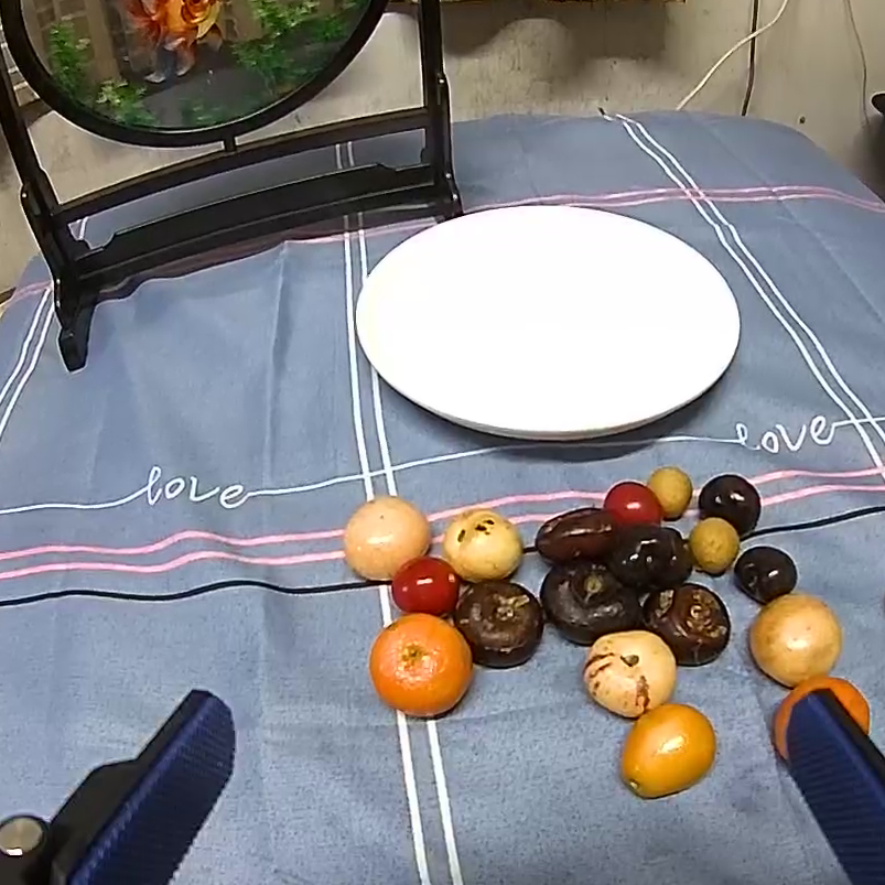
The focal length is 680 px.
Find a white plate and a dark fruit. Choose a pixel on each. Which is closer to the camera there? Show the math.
White plate: pixel (553, 325), depth ≈ 46.4 cm
Dark fruit: pixel (688, 618), depth ≈ 31.0 cm
Compare the depths: 31.0 < 46.4
Closer: dark fruit
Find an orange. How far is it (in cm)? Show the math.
Pixel: (419, 664)
Opposite edges: (372, 645), (469, 684)
Size in pixels = √((469 - 372)² + (684 - 645)²) = 105 px
Actual size ≈ 4.6 cm
Depth = focal length · actual size / size in pixels = 680 · 4.6 / 105 = 29.8 cm
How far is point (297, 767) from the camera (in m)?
0.28
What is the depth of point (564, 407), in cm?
41.5
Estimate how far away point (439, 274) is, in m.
0.48
